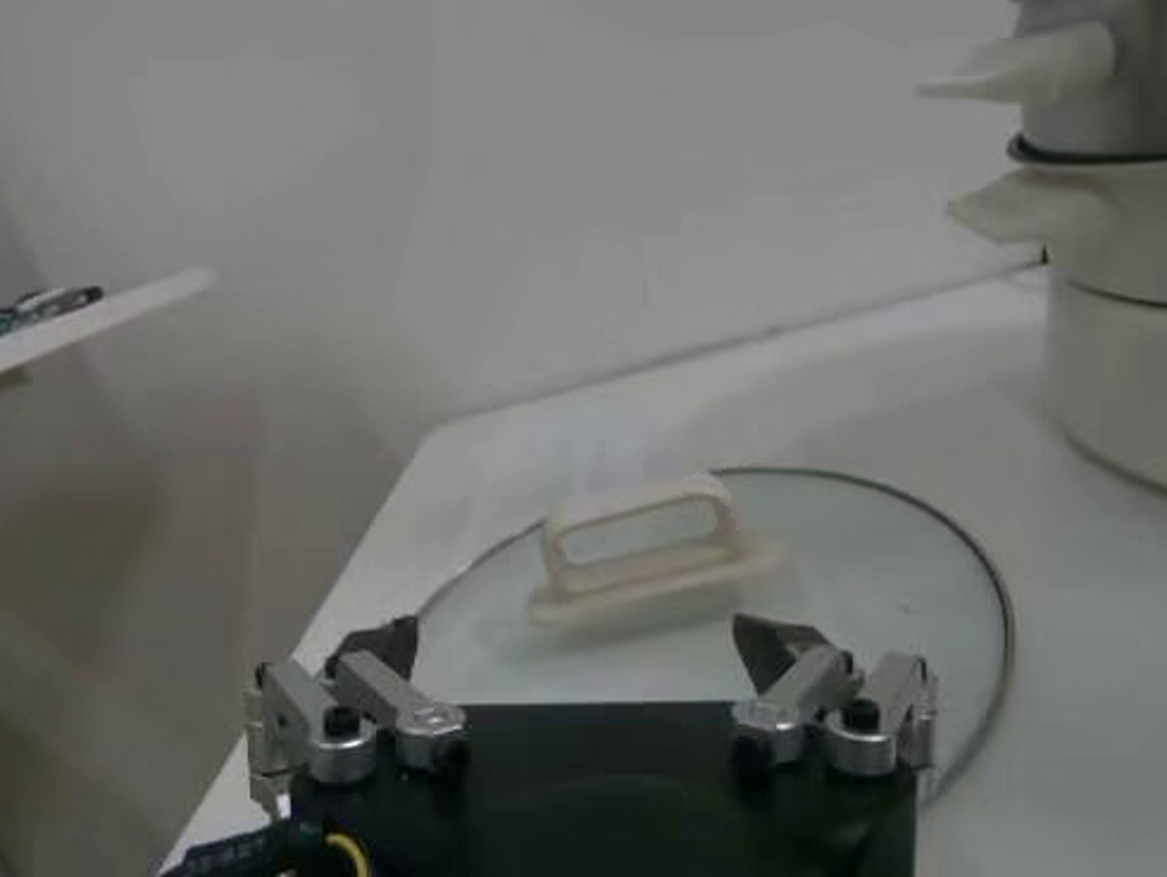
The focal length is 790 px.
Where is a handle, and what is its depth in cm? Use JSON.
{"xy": [1039, 67], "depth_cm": 29.5}
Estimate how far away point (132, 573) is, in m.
0.878
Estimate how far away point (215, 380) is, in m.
0.774
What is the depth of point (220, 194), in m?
0.700
